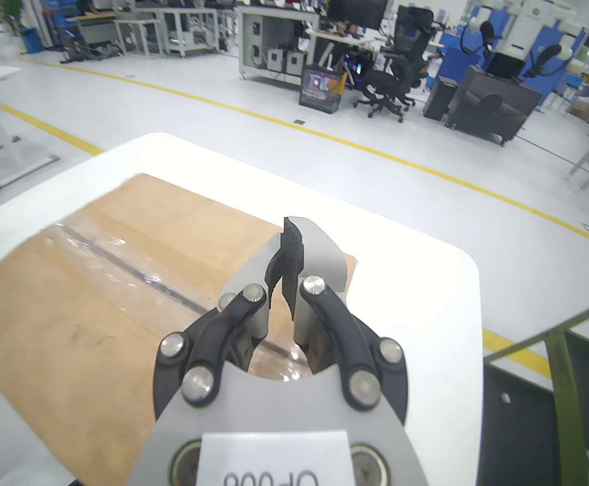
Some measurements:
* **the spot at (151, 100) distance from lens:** 247.8 cm
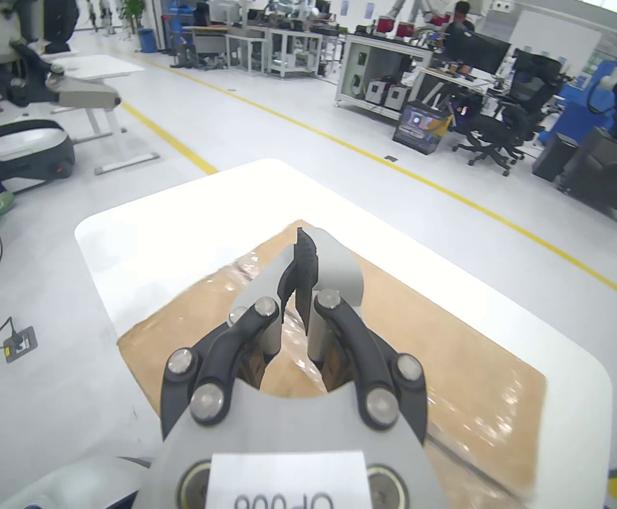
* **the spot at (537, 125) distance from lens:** 249.4 cm
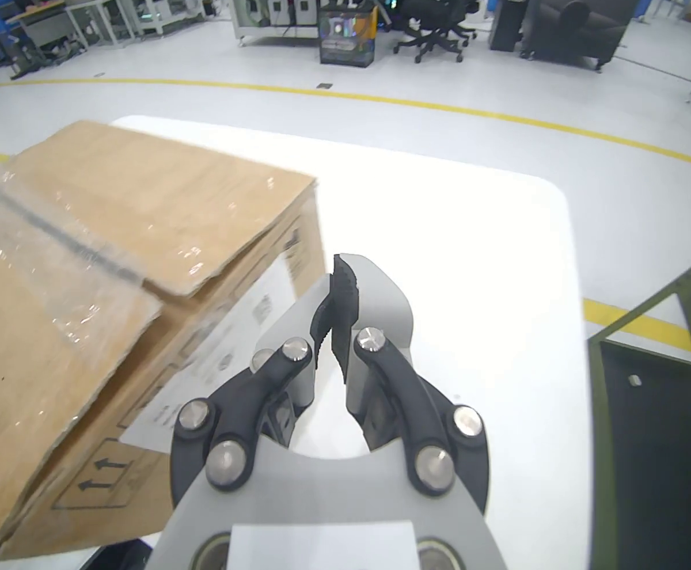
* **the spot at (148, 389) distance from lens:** 12.2 cm
